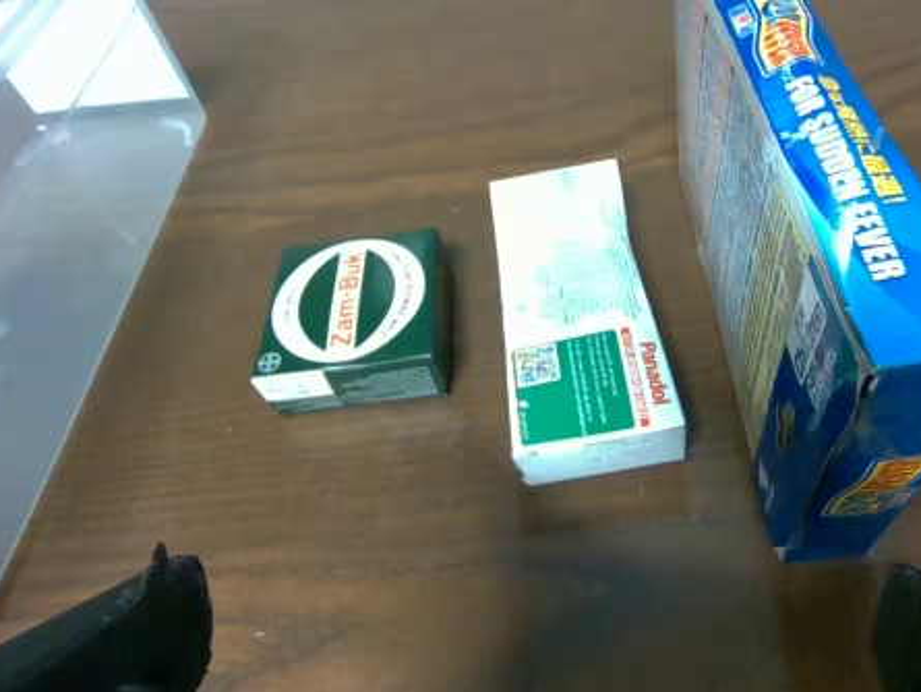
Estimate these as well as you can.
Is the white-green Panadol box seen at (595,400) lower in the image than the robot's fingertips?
No
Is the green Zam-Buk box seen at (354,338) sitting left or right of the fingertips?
Left
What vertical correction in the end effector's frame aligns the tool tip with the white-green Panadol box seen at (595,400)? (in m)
Down: 0.021 m
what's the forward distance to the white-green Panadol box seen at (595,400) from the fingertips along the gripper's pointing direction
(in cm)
About 10.7 cm
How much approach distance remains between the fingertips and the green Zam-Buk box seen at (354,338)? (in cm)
About 13.8 cm
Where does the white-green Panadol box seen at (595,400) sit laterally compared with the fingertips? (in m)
Right: 0.016 m
